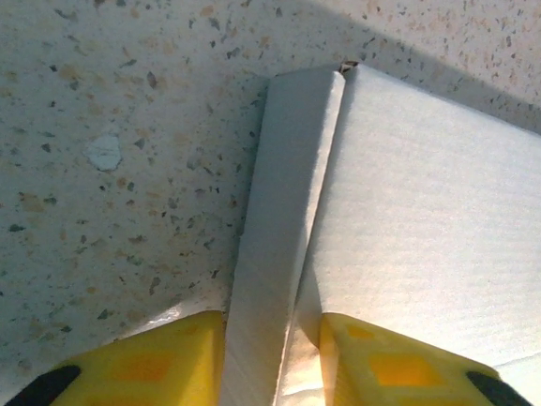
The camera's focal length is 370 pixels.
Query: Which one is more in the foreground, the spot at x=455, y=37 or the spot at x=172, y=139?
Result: The spot at x=172, y=139 is nearer.
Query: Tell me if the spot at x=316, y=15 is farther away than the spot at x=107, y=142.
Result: Yes.
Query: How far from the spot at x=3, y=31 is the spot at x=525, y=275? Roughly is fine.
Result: I get 178 mm.
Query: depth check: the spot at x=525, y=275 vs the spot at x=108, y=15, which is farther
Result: It would be the spot at x=525, y=275.
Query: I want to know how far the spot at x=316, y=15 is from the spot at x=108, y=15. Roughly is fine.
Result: approx 56 mm
